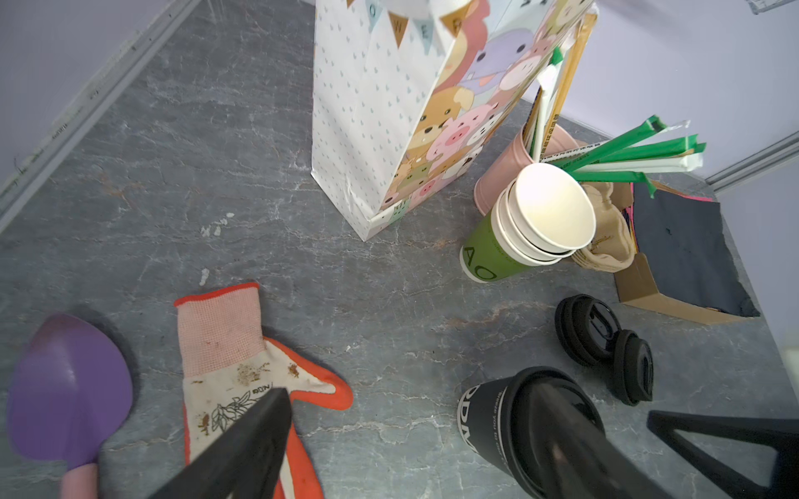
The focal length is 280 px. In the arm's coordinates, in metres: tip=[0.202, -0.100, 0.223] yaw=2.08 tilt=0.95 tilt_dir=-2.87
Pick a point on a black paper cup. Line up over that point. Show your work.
Black paper cup: pixel (495, 404)
Going straight down, the gripper lands at: (335, 394)
Gap right in the picture ≈ 0.118 m
Gap up in the picture ≈ -0.006 m
Picture right, in the arm's axes = (cos(yaw), sin(yaw)) = (cos(2.08), sin(2.08)) = (-0.487, 0.873)
Picture up, in the arm's axes = (-sin(yaw), cos(yaw)) = (-0.873, -0.487)
Move = gap right * picture right + gap up * picture up = 0.118 * (-0.487, 0.873) + (-0.006) * (-0.873, -0.487) = (-0.052, 0.106) m
Goal = tip + move = (0.202, -0.100) + (-0.052, 0.106) = (0.150, 0.006) m
Distance to move = sqrt((-0.052)^2 + 0.106^2) = 0.118 m
Lined up before the move (within 0.02 m)? 0.118 >= 0.02, so no
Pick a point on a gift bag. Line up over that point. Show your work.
Gift bag: pixel (425, 70)
Going straight down, the gripper lands at: (335, 394)
Gap right in the picture ≈ 0.011 m
Gap up in the picture ≈ 0.157 m
Picture right, in the arm's axes = (cos(yaw), sin(yaw)) = (cos(2.08), sin(2.08)) = (-0.487, 0.873)
Picture up, in the arm's axes = (-sin(yaw), cos(yaw)) = (-0.873, -0.487)
Move = gap right * picture right + gap up * picture up = 0.011 * (-0.487, 0.873) + 0.157 * (-0.873, -0.487) = (-0.142, -0.067) m
Goal = tip + move = (0.202, -0.100) + (-0.142, -0.067) = (0.060, -0.167) m
Distance to move = sqrt((-0.142)^2 + (-0.067)^2) = 0.157 m
Lined up before the move (within 0.02 m)? 0.157 >= 0.02, so no
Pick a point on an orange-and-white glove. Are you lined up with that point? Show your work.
Orange-and-white glove: pixel (237, 362)
Going straight down, the gripper lands at: (335, 394)
Gap right in the picture ≈ -0.088 m
Gap up in the picture ≈ 0.024 m
Picture right, in the arm's axes = (cos(yaw), sin(yaw)) = (cos(2.08), sin(2.08)) = (-0.487, 0.873)
Picture up, in the arm's axes = (-sin(yaw), cos(yaw)) = (-0.873, -0.487)
Move = gap right * picture right + gap up * picture up = -0.088 * (-0.487, 0.873) + 0.024 * (-0.873, -0.487) = (0.022, -0.089) m
Goal = tip + move = (0.202, -0.100) + (0.022, -0.089) = (0.224, -0.189) m
Distance to move = sqrt(0.022^2 + (-0.089)^2) = 0.092 m
Lined up (within 0.02 m)? 0.092 >= 0.02, so no
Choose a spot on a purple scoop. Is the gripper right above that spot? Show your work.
Purple scoop: pixel (70, 394)
Going straight down, the gripper lands at: (335, 394)
Gap right in the picture ≈ -0.204 m
Gap up in the picture ≈ 0.000 m
Picture right, in the arm's axes = (cos(yaw), sin(yaw)) = (cos(2.08), sin(2.08)) = (-0.487, 0.873)
Picture up, in the arm's axes = (-sin(yaw), cos(yaw)) = (-0.873, -0.487)
Move = gap right * picture right + gap up * picture up = -0.204 * (-0.487, 0.873) + 0.000 * (-0.873, -0.487) = (0.099, -0.178) m
Goal = tip + move = (0.202, -0.100) + (0.099, -0.178) = (0.301, -0.278) m
Distance to move = sqrt(0.099^2 + (-0.178)^2) = 0.204 m
Lined up (within 0.02 m)? 0.204 >= 0.02, so no
